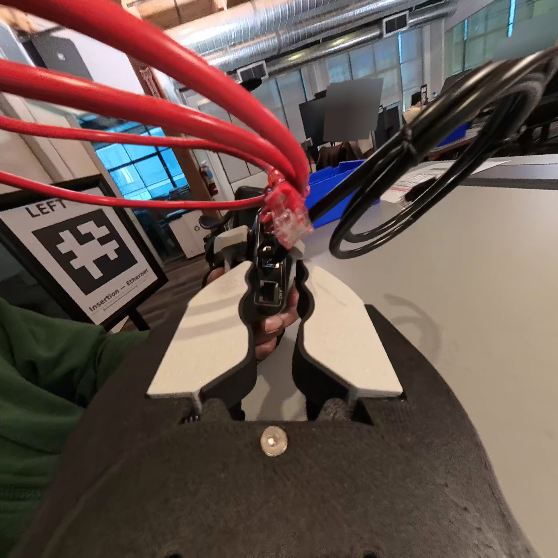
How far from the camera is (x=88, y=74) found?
3169 millimetres

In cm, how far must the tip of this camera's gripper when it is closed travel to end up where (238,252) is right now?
3.9

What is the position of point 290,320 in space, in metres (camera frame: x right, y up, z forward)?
(0.011, -0.040, 0.222)

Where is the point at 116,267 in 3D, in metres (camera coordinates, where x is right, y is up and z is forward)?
(-0.399, 0.029, 0.577)

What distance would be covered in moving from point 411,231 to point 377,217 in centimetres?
12.0

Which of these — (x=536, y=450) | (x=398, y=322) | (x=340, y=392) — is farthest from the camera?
(x=398, y=322)

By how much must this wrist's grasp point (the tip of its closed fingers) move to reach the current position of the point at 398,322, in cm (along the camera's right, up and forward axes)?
(12.6, -5.4, 10.1)

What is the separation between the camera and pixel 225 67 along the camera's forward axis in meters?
4.359

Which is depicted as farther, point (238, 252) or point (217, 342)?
point (238, 252)

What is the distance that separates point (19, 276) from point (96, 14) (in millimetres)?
2610

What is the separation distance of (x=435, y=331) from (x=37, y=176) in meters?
3.381

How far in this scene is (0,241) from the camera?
40.4 cm

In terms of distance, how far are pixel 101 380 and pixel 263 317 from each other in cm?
30.5

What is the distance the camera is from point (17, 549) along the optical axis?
40 millimetres

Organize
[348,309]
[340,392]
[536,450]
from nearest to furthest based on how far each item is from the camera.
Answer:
1. [340,392]
2. [348,309]
3. [536,450]

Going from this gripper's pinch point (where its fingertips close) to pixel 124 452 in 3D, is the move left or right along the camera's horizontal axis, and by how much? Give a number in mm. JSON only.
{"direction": "left", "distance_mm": 33}

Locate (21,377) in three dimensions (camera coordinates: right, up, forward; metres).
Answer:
(-0.299, -0.115, 0.272)

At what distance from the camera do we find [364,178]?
8.8 centimetres

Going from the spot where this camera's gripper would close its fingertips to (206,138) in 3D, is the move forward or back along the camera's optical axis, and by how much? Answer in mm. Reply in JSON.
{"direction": "back", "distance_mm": 80}

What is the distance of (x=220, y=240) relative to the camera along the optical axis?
179 mm

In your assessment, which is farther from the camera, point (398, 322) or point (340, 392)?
point (398, 322)

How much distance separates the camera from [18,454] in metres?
0.215

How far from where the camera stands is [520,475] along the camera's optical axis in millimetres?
127

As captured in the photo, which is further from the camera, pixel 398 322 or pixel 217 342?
pixel 398 322

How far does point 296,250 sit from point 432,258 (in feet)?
0.864

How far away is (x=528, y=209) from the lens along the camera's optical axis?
0.349m

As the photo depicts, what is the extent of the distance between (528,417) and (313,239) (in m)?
0.428
